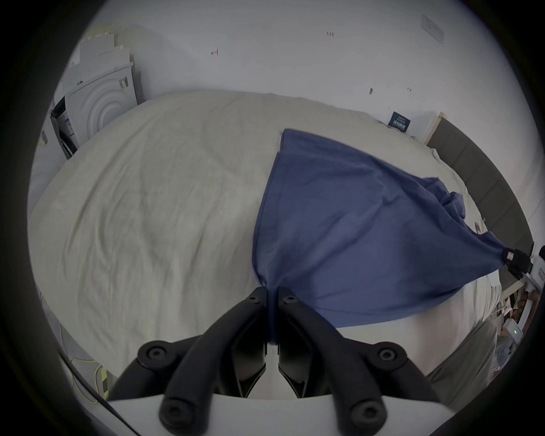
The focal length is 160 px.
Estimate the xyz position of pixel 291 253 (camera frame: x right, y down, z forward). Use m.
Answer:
(0.020, 0.040, 0.179)

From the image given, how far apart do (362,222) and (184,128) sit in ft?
1.55

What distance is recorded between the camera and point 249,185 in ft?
0.82

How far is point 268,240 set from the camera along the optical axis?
0.626 feet

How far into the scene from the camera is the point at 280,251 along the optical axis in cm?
17.8

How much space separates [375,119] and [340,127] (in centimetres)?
56.8

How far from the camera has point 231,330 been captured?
0.06 m

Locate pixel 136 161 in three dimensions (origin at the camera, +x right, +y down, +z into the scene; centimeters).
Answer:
(-30.4, -12.6, 25.8)

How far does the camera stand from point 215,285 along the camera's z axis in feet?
0.53

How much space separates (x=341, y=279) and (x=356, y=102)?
3.592 ft

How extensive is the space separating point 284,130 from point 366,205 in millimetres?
261

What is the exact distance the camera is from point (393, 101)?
0.67 m

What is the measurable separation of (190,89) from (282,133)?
947 mm

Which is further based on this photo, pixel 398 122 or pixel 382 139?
pixel 398 122

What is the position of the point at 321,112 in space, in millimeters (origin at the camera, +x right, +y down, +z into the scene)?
(206, -448, 568)

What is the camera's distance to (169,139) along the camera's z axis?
314 millimetres

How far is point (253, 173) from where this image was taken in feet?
0.88

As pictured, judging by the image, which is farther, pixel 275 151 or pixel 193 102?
pixel 193 102

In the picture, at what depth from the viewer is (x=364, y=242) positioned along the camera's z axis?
0.678ft

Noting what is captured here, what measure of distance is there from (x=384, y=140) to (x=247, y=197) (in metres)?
0.64

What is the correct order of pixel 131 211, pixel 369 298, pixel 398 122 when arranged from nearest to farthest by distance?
pixel 369 298, pixel 131 211, pixel 398 122

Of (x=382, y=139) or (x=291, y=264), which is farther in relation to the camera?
(x=382, y=139)

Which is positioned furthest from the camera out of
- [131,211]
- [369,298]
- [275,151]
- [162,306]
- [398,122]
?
[398,122]
